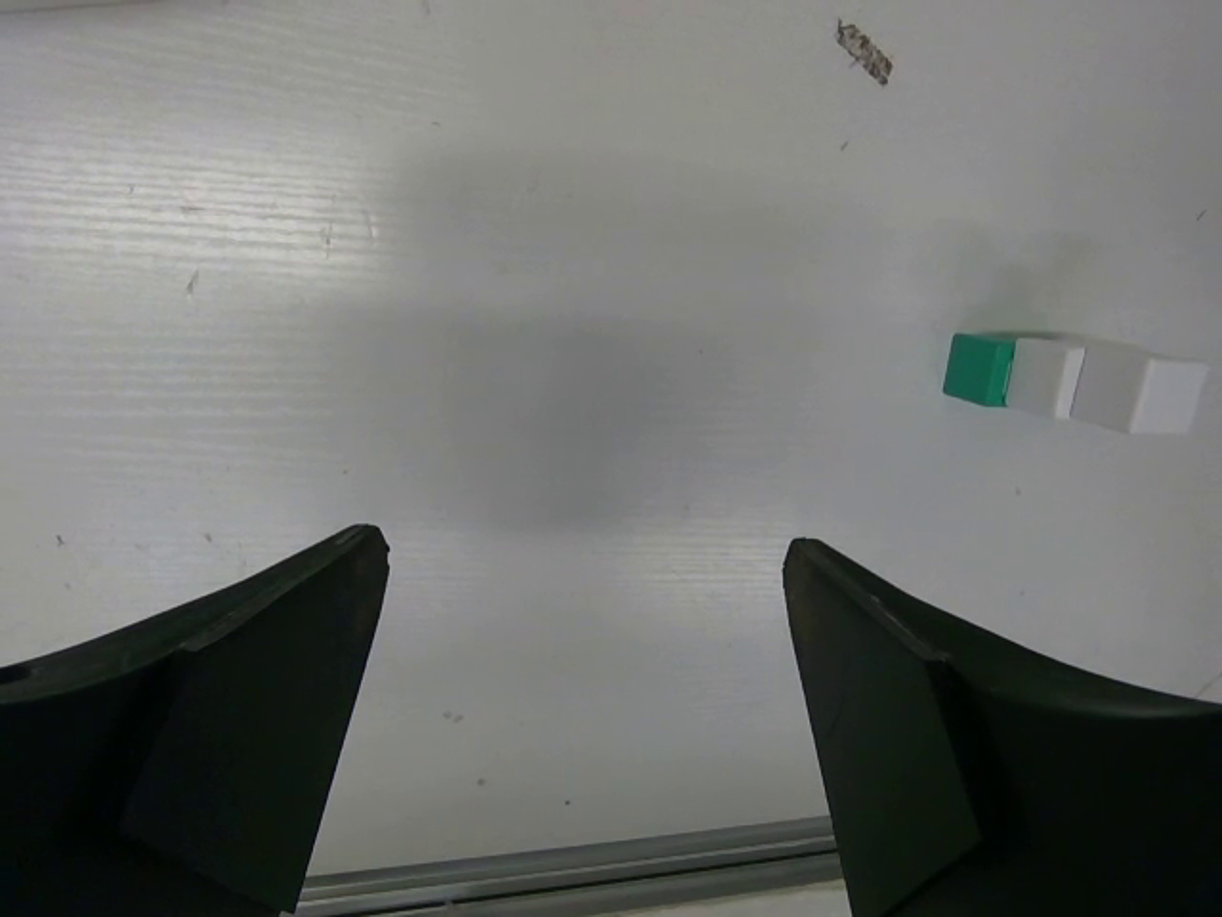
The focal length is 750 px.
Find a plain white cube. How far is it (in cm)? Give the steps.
Pixel: (1135, 390)
Edge pixels: (1130, 430), (1149, 352)
Apparent span = √((1149 - 1130)² + (430 - 352)²) = 80 px
Real span ≈ 3.0 cm
Distance from the camera = focal length × real span / apparent span = 750 × 3.0 / 80 = 28.1 cm
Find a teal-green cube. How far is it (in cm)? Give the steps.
Pixel: (982, 358)
Edge pixels: (972, 401), (985, 335)
Apparent span = √((985 - 972)² + (401 - 335)²) = 67 px
Real span ≈ 3.0 cm
Distance from the camera = focal length × real span / apparent span = 750 × 3.0 / 67 = 33.6 cm
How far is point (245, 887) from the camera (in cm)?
9.6
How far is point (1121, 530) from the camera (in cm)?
41.8
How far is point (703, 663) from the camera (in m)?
0.370
